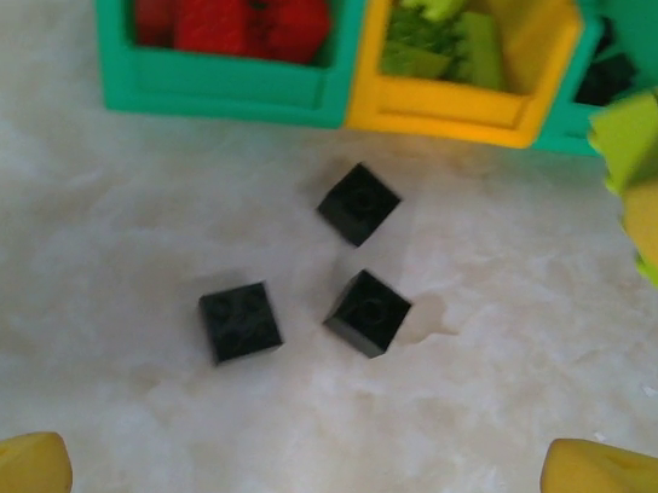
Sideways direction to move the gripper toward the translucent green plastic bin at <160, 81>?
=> Left.
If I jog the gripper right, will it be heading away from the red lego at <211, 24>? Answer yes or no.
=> Yes.
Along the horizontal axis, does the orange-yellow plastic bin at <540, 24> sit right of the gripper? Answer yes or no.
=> Yes.
